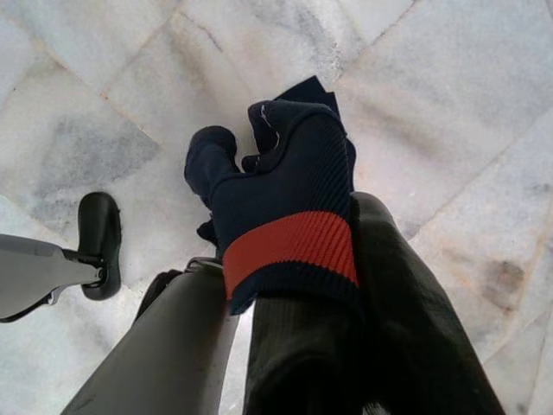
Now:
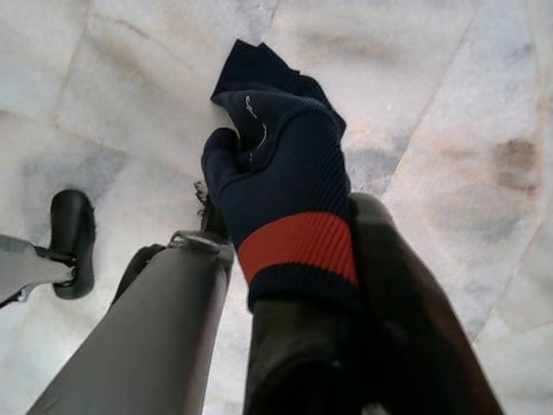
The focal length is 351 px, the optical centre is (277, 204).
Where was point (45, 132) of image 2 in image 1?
[92, 99]
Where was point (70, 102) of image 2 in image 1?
[127, 81]
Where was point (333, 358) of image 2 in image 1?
on the gripper
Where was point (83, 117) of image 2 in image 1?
[133, 99]
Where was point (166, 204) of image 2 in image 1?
[179, 206]
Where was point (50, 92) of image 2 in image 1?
[112, 65]
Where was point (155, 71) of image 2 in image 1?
[217, 83]
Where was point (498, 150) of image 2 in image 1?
[492, 266]
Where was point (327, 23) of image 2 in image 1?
[385, 100]
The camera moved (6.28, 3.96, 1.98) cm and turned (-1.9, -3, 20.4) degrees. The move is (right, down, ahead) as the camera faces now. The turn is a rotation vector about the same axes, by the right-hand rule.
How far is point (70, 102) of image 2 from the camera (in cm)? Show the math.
In image 1: (127, 81)
Lens distortion: small
Without the rotation = (127, 81) rotated by (1.9, 3, -20.4) degrees = (112, 127)
Disparity in x = 112 - 70 = 42 px
Pixels from centre = 112 - 277 = -165 px
Depth = (focal length · move right - pixels from centre · move ahead) / disparity = (351 · 6.28 - (-165) · 1.98) / 42 = (2204.28 - (-326.7)) / 42 = 2530.98 / 42 = 60.3 cm
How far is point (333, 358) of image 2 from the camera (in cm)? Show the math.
In image 1: it moves with the camera, so can't triangulate
Depth by eye ≈ 7.8 cm
